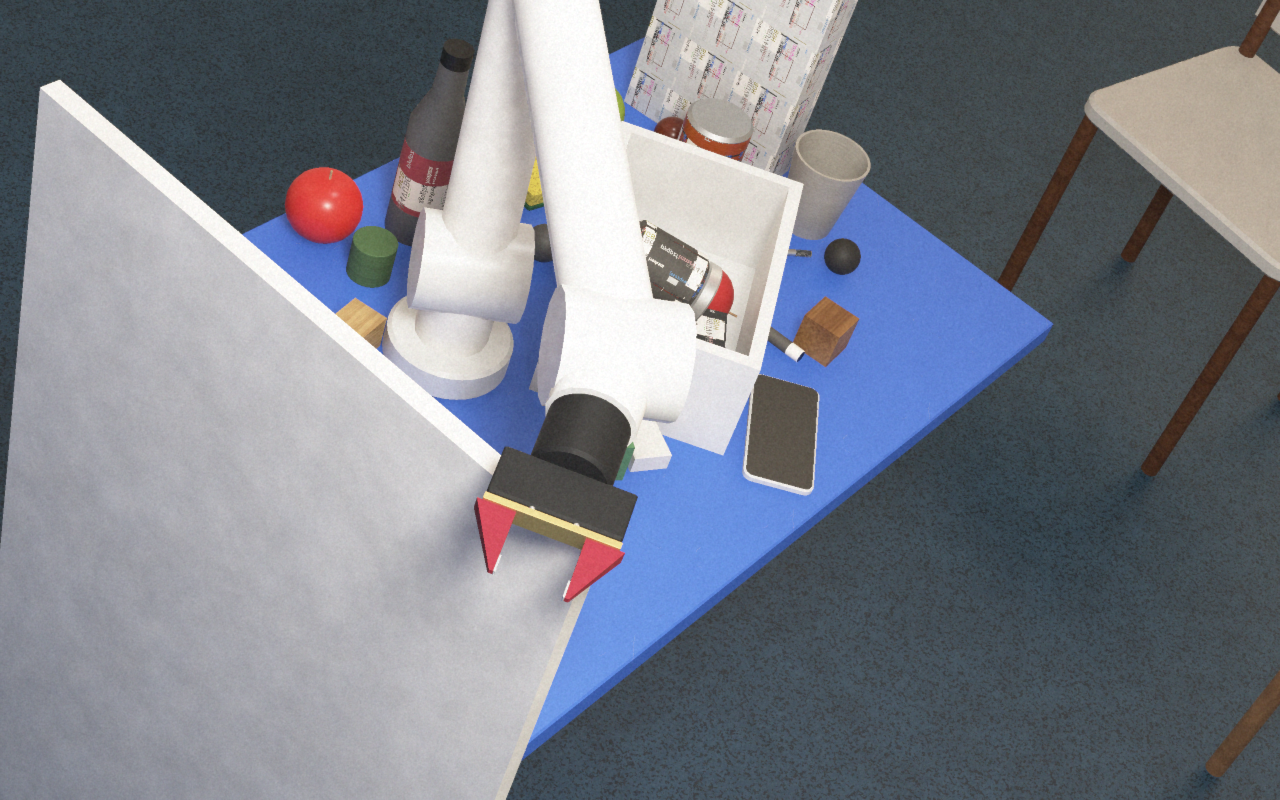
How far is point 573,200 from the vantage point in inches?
64.84

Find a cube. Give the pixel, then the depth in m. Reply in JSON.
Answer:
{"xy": [825, 331], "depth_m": 2.155}

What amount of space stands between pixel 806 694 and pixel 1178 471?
88.0 centimetres

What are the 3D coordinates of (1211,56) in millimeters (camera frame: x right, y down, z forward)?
(926, -556, 3402)

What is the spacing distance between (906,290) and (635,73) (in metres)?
0.39

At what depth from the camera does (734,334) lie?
2.17 meters

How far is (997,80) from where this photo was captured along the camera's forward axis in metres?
4.04

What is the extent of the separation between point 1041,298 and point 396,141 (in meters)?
1.13

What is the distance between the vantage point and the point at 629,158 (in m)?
2.19

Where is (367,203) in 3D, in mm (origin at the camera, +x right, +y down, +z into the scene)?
(-281, -203, 2165)

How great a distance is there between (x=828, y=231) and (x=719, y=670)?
76.4 cm

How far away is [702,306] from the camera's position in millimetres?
2021

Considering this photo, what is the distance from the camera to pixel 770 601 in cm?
295.2

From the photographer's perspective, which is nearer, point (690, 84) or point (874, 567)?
point (690, 84)

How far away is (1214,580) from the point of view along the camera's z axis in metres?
3.23

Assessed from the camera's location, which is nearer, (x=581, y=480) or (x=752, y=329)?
(x=581, y=480)

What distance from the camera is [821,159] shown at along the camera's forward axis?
7.616 ft

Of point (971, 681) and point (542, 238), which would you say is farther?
point (971, 681)

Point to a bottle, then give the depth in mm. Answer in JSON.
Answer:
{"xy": [430, 144], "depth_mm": 2045}
